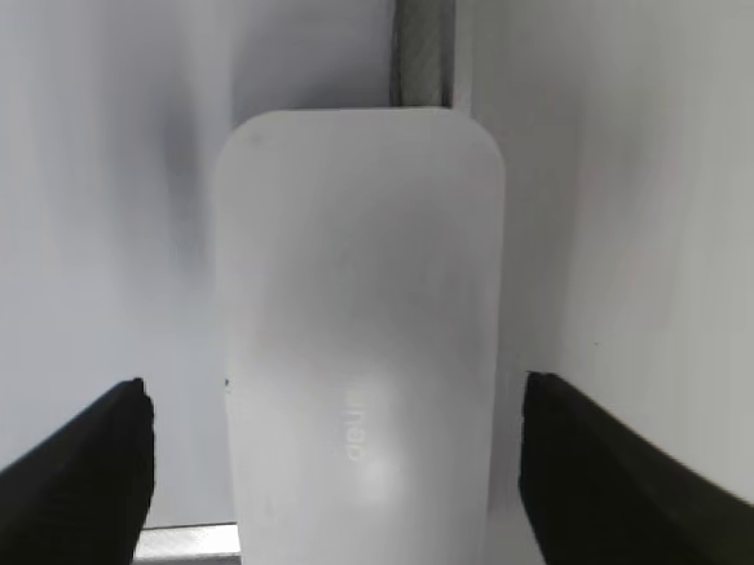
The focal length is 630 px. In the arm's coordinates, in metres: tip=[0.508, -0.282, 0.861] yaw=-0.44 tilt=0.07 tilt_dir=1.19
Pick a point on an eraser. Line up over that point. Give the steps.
Eraser: pixel (360, 351)
Spot straight below the gripper: (335, 362)
Gap right in the image ≈ 0.006 m
Gap up in the image ≈ 0.003 m
Image right, in the arm's axes = (cos(yaw), sin(yaw)) = (cos(-0.44), sin(-0.44)) = (0.905, -0.426)
Image up, in the arm's axes = (-sin(yaw), cos(yaw)) = (0.426, 0.905)
Move = gap right × image right + gap up × image up = 0.006 × (0.905, -0.426) + 0.003 × (0.426, 0.905) = (0.007, 0.000) m
Target = tip + move = (0.508, -0.282) + (0.007, 0.000) = (0.515, -0.282) m
Distance to move = √(0.007² + 0.000²) = 0.007 m
Lined up before the move (within 0.02 m)? 0.007 < 0.02, so yes
